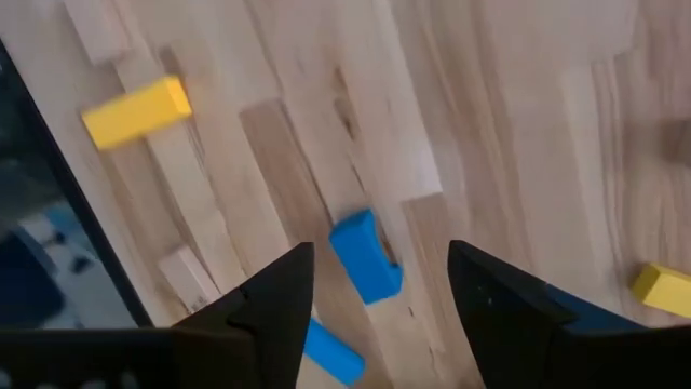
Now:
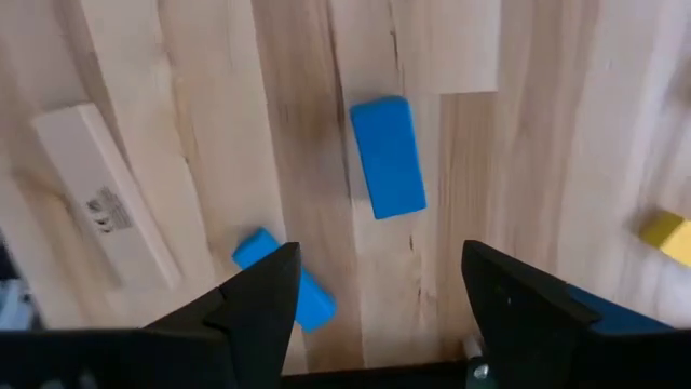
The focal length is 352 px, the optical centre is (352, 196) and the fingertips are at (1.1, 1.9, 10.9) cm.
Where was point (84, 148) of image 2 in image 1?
[186, 274]
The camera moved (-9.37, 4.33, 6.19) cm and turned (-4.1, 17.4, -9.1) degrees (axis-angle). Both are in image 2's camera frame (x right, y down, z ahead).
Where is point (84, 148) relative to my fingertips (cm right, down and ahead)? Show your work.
Match in image 1: (186, 274)
Lens distortion: small
Without the rotation = (186, 274) rotated by (4.1, -17.4, 9.1) degrees = (20, 220)
Shift in y = 220 - 148 = 72 px
Pixels from centre = 220 - 196 = 24 px
Depth = (focal length · move down - pixels from centre · move ahead) / shift = (352 · 4.33 - 24 · 6.19) / 72 = (1524.16 - 148.56) / 72 = 1375.6 / 72 = 19.1 cm
Right of the camera ≈ -14.8 cm
Down from the camera ≈ -2.6 cm
Offset = (right, down, depth) - fingertips = (-14.8, -2.6, 19.1) - (1.1, 1.9, 10.9) = (-15.9, -4.5, 8.2) cm
If I closed now, would that point be between the fingertips? no
